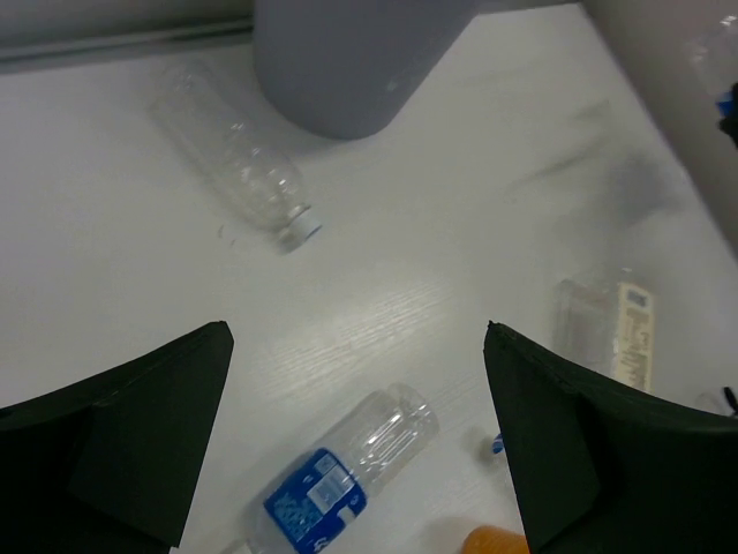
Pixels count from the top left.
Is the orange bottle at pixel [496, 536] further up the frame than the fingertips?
No
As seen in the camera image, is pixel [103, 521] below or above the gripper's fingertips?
Below
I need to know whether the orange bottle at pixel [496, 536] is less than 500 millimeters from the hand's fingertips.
Yes
